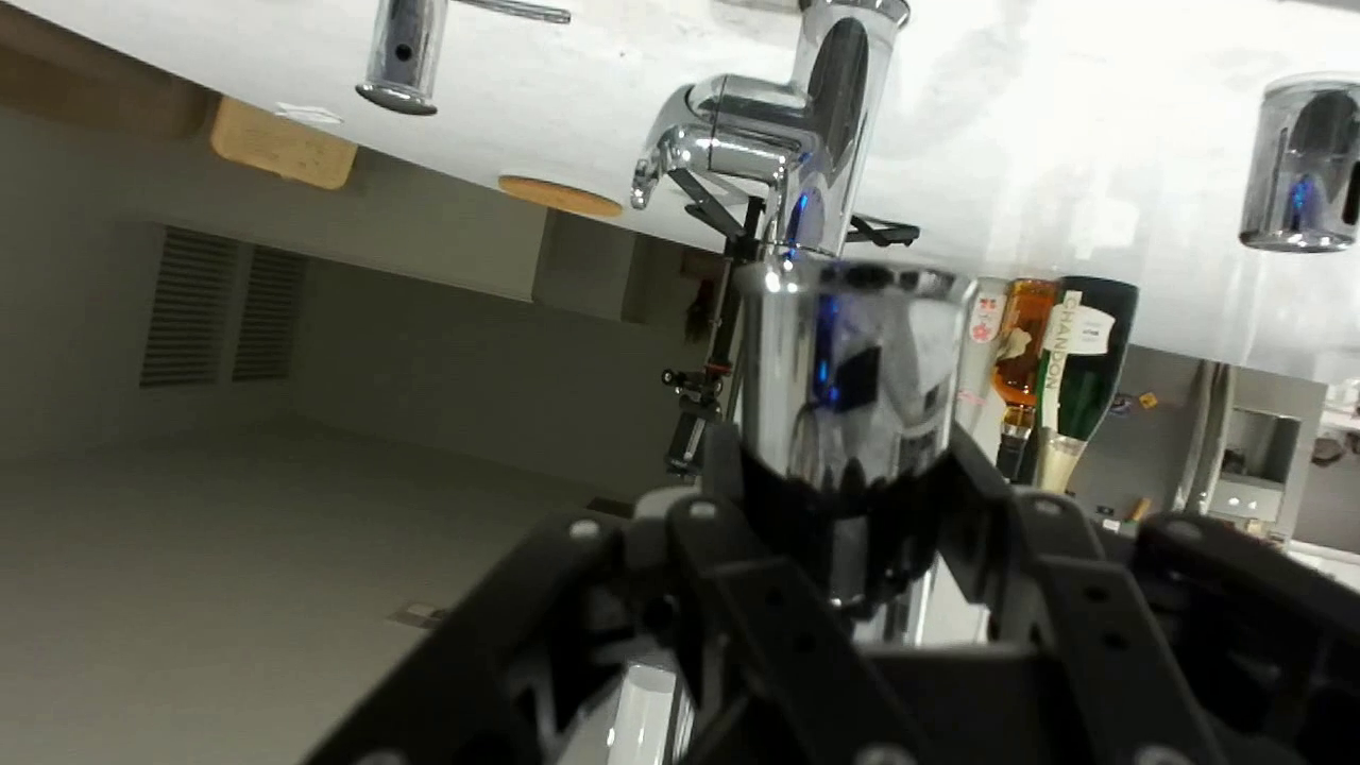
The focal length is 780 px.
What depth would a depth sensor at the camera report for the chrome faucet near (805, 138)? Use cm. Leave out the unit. 34.2
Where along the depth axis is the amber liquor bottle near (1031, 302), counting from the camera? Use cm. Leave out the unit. 105.4
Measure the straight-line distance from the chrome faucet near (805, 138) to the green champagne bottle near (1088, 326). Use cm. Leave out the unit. 74.3
